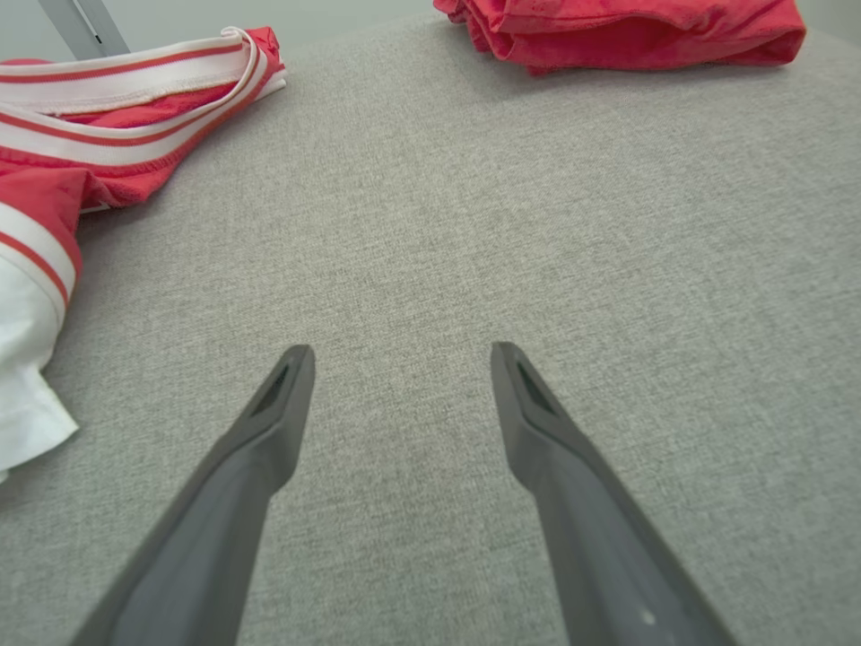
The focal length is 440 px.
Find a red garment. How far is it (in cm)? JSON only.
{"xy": [619, 34], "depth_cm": 20.4}
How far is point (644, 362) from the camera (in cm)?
13.1
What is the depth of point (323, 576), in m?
0.117
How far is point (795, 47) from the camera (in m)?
0.196
